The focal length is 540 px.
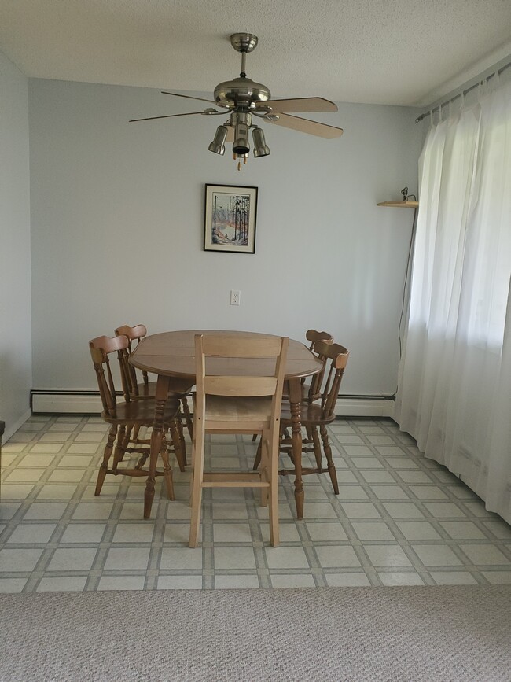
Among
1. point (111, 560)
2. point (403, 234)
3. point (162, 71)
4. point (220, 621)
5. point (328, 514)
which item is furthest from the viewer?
point (403, 234)

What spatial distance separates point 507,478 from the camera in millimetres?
2850

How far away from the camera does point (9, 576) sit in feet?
7.30

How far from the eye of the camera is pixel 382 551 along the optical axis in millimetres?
2545

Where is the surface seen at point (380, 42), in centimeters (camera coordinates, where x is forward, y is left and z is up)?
(291, -67, 160)

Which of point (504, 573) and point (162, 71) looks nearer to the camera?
point (504, 573)

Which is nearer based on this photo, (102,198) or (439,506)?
(439,506)

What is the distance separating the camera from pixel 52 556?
2.38 meters

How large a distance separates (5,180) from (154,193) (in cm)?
105

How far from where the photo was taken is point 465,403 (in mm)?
3283

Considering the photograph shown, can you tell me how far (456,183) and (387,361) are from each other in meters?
1.55

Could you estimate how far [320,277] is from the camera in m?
4.34

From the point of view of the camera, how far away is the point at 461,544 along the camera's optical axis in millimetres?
2645

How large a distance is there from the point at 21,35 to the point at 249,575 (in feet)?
10.1

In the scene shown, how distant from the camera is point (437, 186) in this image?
382 cm

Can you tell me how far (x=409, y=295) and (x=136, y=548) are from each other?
2.92 metres

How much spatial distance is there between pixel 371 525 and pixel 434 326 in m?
1.52

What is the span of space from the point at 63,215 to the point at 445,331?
9.39 feet

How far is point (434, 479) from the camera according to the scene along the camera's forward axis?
3.40 metres

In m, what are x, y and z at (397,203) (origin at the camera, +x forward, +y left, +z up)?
(4.12, -1.07, 1.04)

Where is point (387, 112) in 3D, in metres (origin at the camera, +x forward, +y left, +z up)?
(4.20, -1.02, 1.76)

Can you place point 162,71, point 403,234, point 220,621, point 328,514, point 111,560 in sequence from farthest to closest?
point 403,234 > point 162,71 > point 328,514 > point 111,560 > point 220,621

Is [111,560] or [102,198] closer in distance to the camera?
[111,560]
